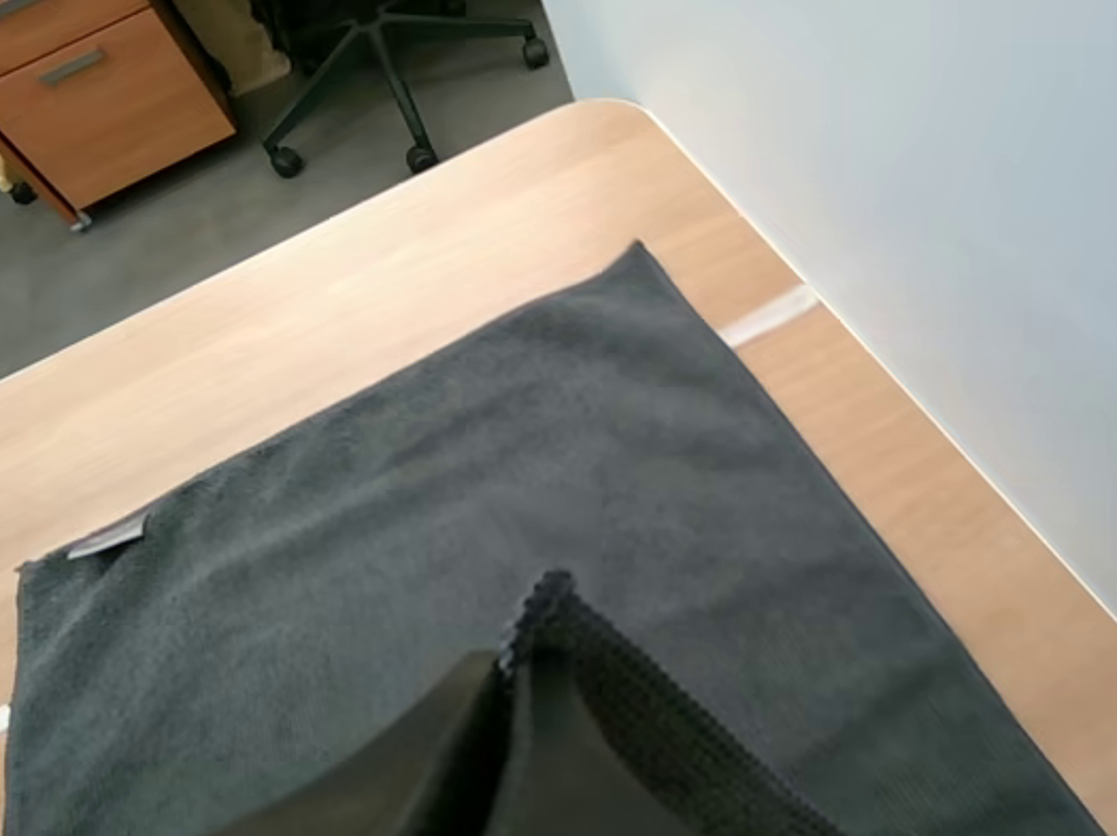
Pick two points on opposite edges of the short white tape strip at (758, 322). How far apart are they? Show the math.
Actual size ≈ 4.4 cm
Edges: (726, 341), (813, 292)
Size in pixels = √((813 − 726)² + (341 − 292)²) = 100 px
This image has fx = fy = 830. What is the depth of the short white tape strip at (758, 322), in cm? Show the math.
Depth = focal length × actual size ÷ size in pixels = 830 × 4.4 ÷ 100 = 36.5 cm
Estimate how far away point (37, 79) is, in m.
1.609
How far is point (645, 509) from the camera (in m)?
0.321
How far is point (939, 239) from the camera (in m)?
0.240
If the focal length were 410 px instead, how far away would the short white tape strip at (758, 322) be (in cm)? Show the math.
Depth = focal length × actual size ÷ size in pixels = 410 × 4.4 ÷ 100 = 18.0 cm
